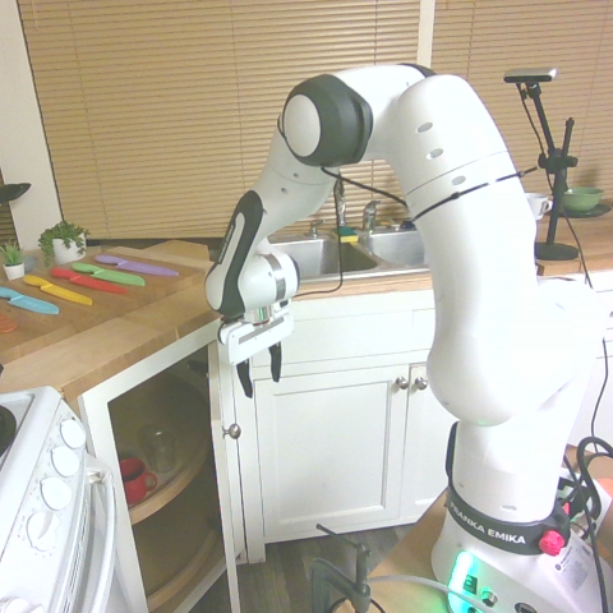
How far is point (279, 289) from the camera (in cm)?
92.3
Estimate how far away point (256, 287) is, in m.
0.901
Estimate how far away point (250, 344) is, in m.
1.056
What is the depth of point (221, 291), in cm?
88.7
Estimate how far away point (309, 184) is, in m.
0.737
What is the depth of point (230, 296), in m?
0.881
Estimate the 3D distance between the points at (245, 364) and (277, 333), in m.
0.103
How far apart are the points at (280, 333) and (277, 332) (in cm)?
0.9
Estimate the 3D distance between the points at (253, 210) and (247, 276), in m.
0.152
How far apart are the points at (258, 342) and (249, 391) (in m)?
0.111
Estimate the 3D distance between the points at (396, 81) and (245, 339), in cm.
58.7
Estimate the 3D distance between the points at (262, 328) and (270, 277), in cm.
19.2
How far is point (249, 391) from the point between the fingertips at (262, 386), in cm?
4.7
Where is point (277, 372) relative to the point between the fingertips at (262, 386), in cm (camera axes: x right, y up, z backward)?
3.5, 3.0, -1.0
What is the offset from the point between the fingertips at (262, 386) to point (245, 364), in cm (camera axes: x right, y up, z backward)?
-3.9, 5.6, 6.5
